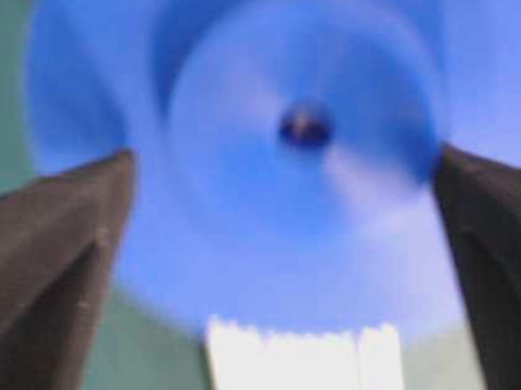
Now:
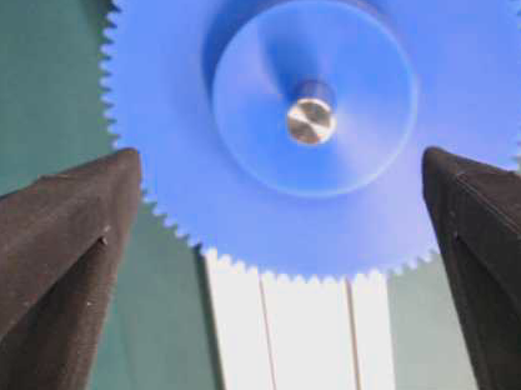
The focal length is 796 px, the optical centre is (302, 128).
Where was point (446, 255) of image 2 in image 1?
on the gripper
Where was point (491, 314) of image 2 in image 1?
on the gripper
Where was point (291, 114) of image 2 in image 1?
moved
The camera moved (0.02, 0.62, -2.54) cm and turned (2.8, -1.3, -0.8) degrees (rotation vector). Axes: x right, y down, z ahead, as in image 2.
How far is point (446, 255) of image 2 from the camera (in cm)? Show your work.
Match in image 1: it moves with the camera, so can't triangulate
Depth by eye ~ 14.5 cm
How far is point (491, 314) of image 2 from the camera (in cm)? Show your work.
Match in image 1: it moves with the camera, so can't triangulate
Depth by eye ~ 13.1 cm
